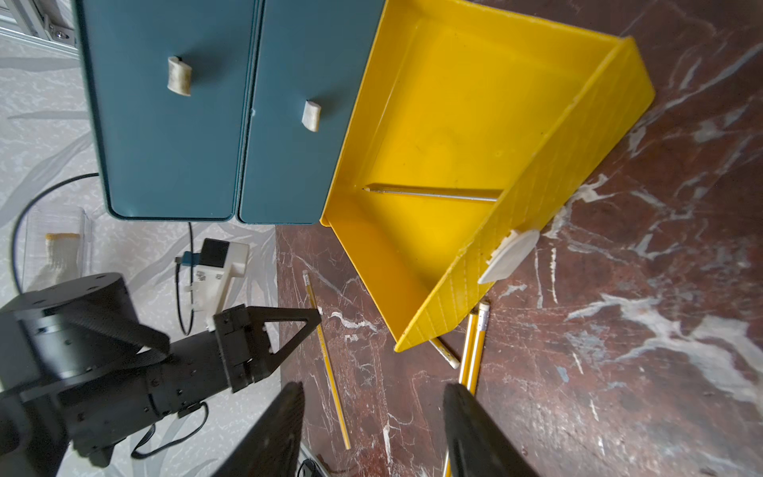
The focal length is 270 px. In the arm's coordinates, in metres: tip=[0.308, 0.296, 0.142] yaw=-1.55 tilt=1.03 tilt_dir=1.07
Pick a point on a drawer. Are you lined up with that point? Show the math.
Drawer: at (316, 38)
Spot straight below the gripper: (547, 323)
Offset right in the image ≈ -0.086 m
Offset up in the image ≈ 0.168 m
Image right, in the arm's axes = (cos(yaw), sin(yaw)) = (cos(-1.55), sin(-1.55)) = (0.021, -1.000)
Image up, in the arm's axes = (-sin(yaw), cos(yaw)) = (1.000, 0.021)
Move = offset right × image right + offset up × image up = -0.086 × (0.021, -1.000) + 0.168 × (1.000, 0.021) = (0.166, 0.090) m
Goal = tip + move = (0.308, 0.296) + (0.166, 0.090) = (0.474, 0.386) m
Distance to move = √(0.166² + 0.090²) = 0.189 m
Lined up (within 0.02 m)? 0.189 ≥ 0.02, so no
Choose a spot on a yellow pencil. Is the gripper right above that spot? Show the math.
Yellow pencil: at (337, 403)
Spot straight below the gripper: (547, 323)
Offset right in the image ≈ -0.271 m
Offset up in the image ≈ -0.179 m
Image right, in the arm's axes = (cos(yaw), sin(yaw)) = (cos(-1.55), sin(-1.55)) = (0.021, -1.000)
Image up, in the arm's axes = (-sin(yaw), cos(yaw)) = (1.000, 0.021)
Move = offset right × image right + offset up × image up = -0.271 × (0.021, -1.000) + (-0.179) × (1.000, 0.021) = (-0.185, 0.267) m
Goal = tip + move = (0.308, 0.296) + (-0.185, 0.267) = (0.123, 0.563) m
Distance to move = √((-0.185)² + 0.267²) = 0.325 m
Lined up (within 0.02 m)? 0.325 ≥ 0.02, so no
